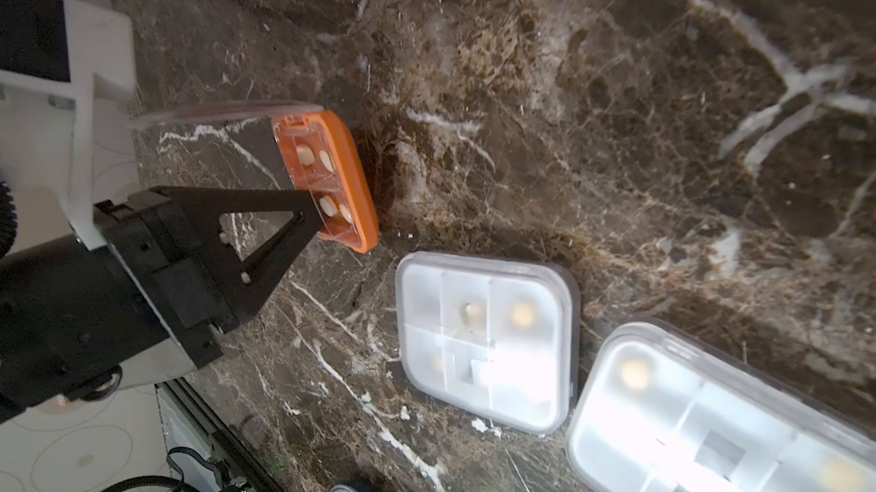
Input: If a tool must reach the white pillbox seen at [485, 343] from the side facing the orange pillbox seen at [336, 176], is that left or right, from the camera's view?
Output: left
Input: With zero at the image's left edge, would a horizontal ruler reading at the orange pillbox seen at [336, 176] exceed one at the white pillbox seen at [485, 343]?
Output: no
